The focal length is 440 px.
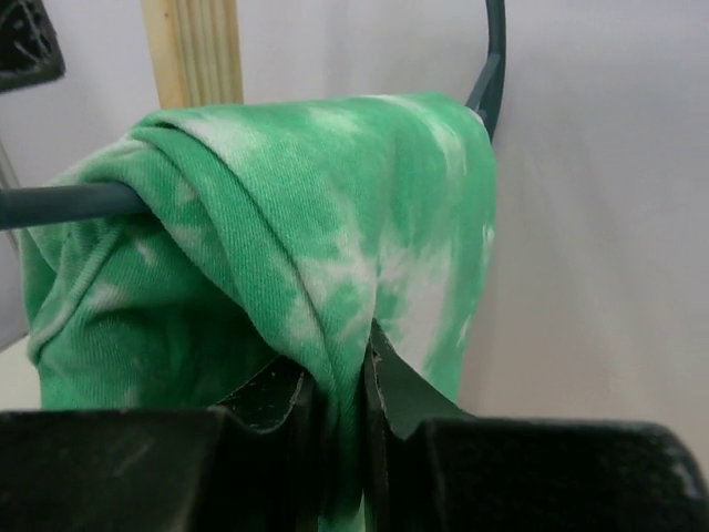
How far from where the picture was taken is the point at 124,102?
432 mm

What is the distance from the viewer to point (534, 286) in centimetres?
35.6

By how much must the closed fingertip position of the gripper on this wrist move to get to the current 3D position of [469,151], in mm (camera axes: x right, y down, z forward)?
(54, -72, 42)

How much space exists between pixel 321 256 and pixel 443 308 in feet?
0.324

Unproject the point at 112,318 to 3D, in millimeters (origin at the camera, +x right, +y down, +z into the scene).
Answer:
(-57, 12, 101)

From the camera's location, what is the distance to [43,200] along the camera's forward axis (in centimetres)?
8.0

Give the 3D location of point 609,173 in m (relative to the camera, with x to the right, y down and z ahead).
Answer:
(0.173, -0.065, 0.291)

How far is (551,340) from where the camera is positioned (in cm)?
37.6

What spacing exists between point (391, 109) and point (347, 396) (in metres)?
0.102

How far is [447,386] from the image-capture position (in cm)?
20.9

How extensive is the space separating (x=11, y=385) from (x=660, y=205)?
27.74 inches

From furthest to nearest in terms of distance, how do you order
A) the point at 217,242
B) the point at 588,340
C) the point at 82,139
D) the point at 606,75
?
the point at 82,139 → the point at 588,340 → the point at 606,75 → the point at 217,242

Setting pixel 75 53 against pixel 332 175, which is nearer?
pixel 332 175

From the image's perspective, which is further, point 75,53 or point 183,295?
point 75,53

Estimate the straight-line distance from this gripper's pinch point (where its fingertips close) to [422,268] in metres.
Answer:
0.037

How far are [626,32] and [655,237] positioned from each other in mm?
136

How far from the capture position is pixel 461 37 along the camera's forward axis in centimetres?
28.7

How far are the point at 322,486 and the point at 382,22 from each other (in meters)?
0.302

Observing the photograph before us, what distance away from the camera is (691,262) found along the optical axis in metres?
0.298

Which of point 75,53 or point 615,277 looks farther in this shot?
point 75,53

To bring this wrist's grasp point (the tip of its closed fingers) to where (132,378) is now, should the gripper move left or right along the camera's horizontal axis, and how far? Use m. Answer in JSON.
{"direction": "left", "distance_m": 0.050}

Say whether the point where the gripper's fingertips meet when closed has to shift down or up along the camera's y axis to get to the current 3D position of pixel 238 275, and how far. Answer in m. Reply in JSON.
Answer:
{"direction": "up", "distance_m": 0.019}

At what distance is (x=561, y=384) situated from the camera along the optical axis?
1.298 ft

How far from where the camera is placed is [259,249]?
9.2cm

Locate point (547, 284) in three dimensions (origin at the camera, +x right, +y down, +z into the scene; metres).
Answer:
(0.157, 0.012, 0.351)

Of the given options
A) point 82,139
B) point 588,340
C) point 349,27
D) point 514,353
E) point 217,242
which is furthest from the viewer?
point 82,139

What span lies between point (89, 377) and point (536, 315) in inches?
13.64
